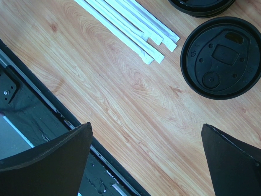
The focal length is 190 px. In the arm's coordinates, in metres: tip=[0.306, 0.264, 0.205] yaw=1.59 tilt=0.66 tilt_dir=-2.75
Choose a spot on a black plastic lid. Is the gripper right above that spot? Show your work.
Black plastic lid: pixel (223, 58)
Where the gripper would land: (178, 86)
Gap right in the picture ≈ 0.060 m
Gap up in the picture ≈ 0.050 m
Picture right, in the arm's axes = (cos(yaw), sin(yaw)) = (cos(1.59), sin(1.59)) = (-0.019, 1.000)
Picture up, in the arm's axes = (-sin(yaw), cos(yaw)) = (-1.000, -0.019)
Move = gap right * picture right + gap up * picture up = 0.060 * (-0.019, 1.000) + 0.050 * (-1.000, -0.019) = (-0.051, 0.059) m
Goal = tip + move = (0.306, 0.264) + (-0.051, 0.059) = (0.255, 0.323) m
Distance to move = sqrt((-0.051)^2 + 0.059^2) = 0.078 m
Lined up (within 0.02 m)? 0.078 >= 0.02, so no
